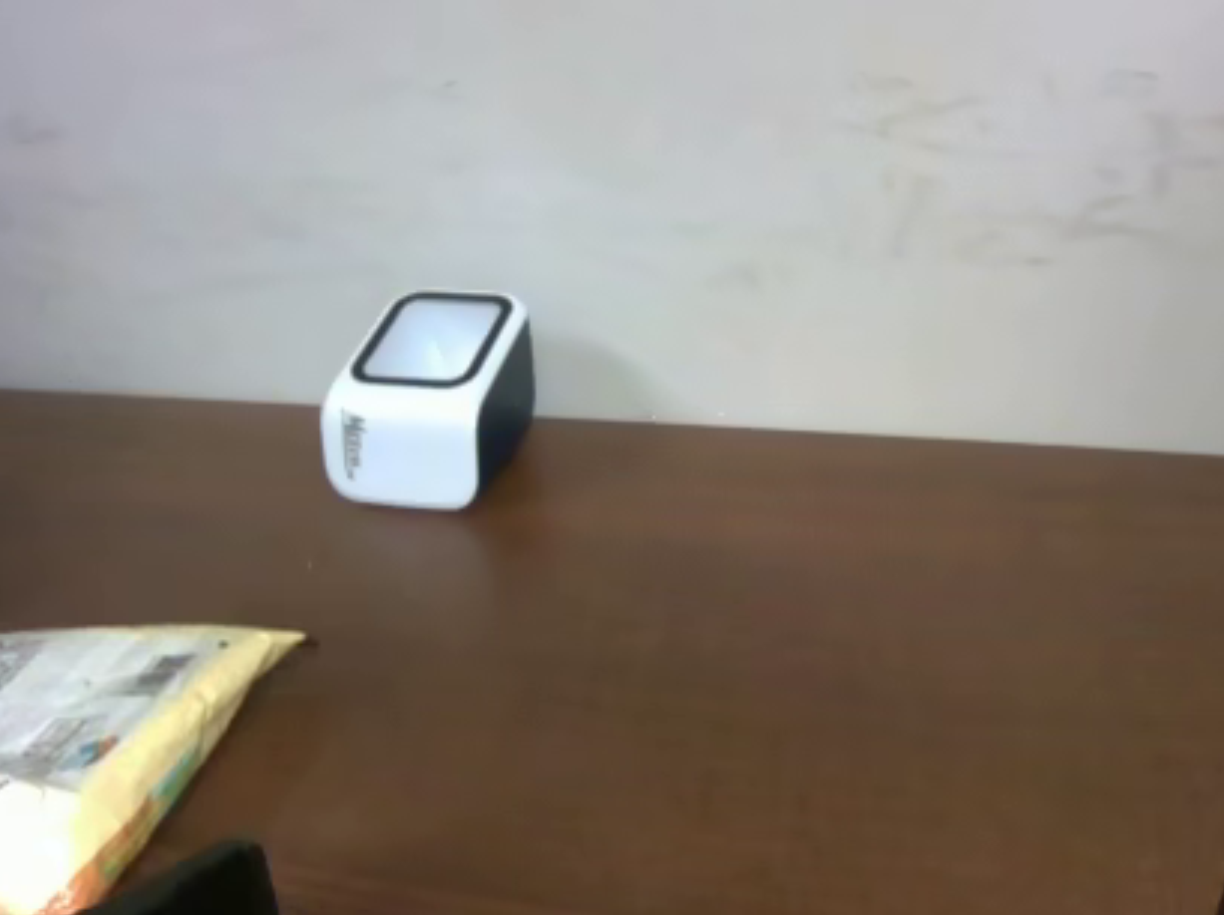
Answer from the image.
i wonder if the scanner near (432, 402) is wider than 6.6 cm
Yes

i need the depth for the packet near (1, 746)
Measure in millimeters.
316 mm

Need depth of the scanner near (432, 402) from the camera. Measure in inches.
20 in

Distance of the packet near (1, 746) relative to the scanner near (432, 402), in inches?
10 in

